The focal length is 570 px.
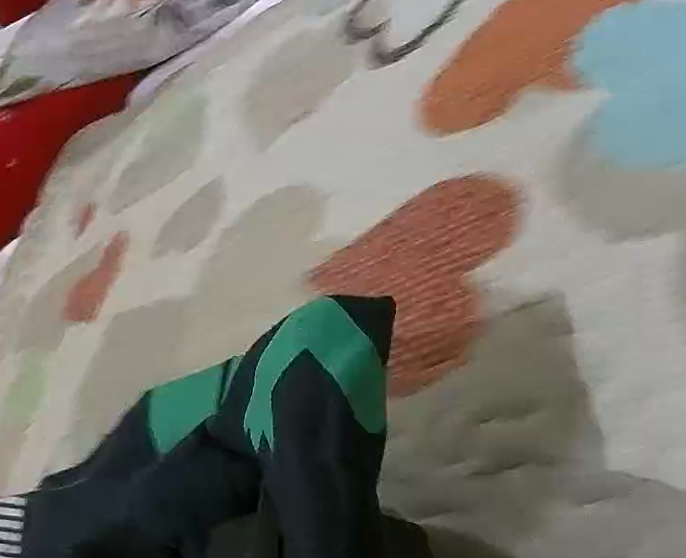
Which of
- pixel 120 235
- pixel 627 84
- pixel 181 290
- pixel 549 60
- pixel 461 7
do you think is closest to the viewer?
pixel 627 84

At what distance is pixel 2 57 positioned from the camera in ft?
2.209

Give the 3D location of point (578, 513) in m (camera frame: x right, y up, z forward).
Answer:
(0.058, -0.055, 0.122)

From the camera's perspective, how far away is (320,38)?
38.1 cm

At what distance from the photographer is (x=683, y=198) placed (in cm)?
14.6

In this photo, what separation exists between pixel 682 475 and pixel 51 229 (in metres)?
0.645

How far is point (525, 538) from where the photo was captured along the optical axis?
12.6cm

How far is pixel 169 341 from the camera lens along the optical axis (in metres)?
0.289

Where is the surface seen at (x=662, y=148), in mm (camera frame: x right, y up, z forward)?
(102, 43, 158)

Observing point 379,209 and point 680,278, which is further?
point 379,209

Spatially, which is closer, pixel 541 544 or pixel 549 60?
pixel 541 544

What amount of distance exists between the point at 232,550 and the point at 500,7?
0.265m

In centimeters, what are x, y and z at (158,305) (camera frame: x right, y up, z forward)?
(-10.7, -1.5, 32.0)

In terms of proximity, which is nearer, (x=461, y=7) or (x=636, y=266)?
(x=636, y=266)

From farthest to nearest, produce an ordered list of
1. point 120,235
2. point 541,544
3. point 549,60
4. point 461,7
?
1. point 120,235
2. point 461,7
3. point 549,60
4. point 541,544

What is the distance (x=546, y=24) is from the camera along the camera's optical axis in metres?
0.223

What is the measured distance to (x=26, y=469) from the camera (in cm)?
33.1

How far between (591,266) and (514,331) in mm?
30

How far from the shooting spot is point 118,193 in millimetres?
484

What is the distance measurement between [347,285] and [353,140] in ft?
0.304

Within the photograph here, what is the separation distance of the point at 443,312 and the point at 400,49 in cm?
18.4

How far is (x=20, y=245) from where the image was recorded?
0.627 meters

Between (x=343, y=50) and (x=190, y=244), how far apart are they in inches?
6.18
